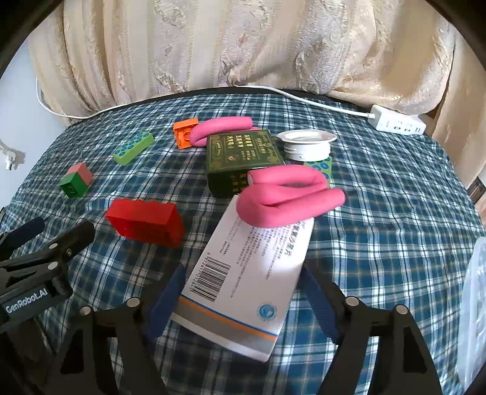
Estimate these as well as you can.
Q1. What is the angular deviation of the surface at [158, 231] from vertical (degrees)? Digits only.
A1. 8

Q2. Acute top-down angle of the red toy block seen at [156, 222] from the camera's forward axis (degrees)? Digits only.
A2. 80

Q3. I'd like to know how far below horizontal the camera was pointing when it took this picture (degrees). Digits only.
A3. 50

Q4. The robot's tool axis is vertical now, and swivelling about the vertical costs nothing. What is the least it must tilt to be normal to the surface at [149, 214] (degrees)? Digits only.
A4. 1

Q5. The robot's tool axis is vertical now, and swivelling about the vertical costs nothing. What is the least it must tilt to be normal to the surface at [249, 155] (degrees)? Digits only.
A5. 1

